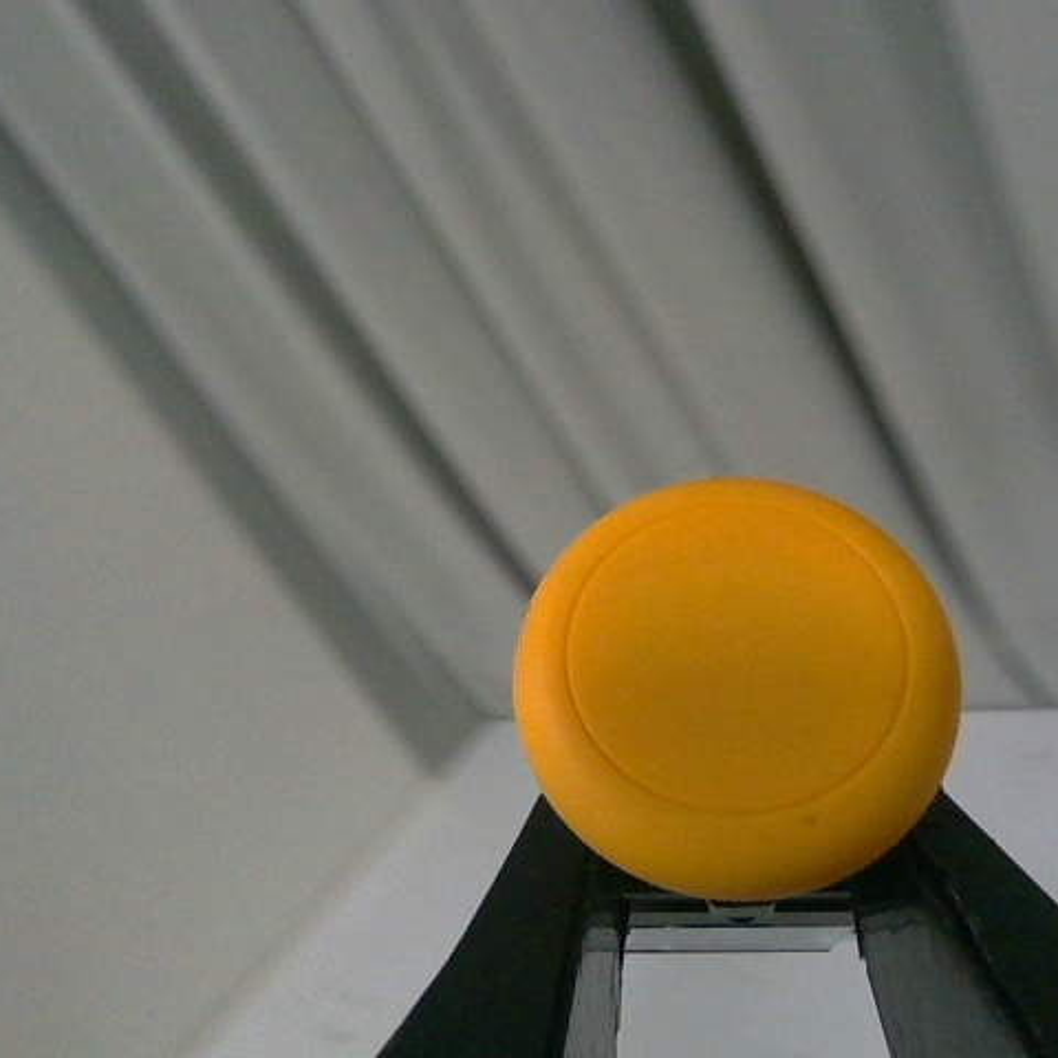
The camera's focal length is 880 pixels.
The real-world width of the yellow button at (737,677) is close to 1.4 inches.
From the viewpoint of this photo, the yellow button at (737,677) is 2.7 inches away.
